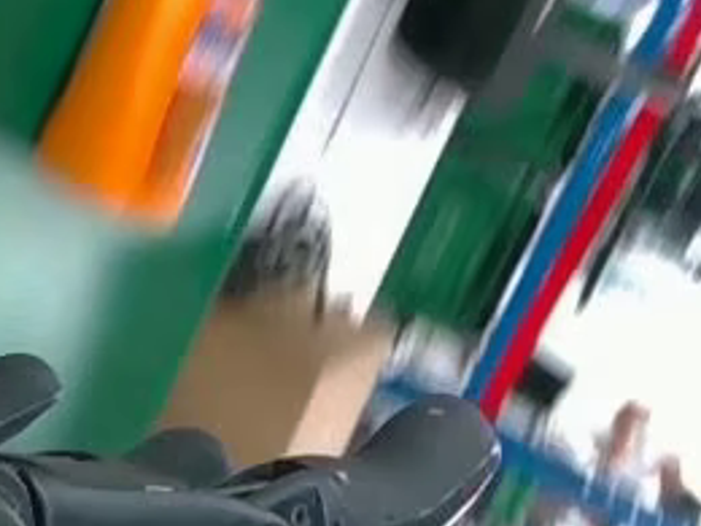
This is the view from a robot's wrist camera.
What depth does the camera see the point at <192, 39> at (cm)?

The point at <192, 39> sits about 57.5 cm away.

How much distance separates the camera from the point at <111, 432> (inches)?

Approximately 34.2 in.

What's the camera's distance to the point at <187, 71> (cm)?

Around 57.9 cm.

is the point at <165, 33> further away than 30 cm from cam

yes

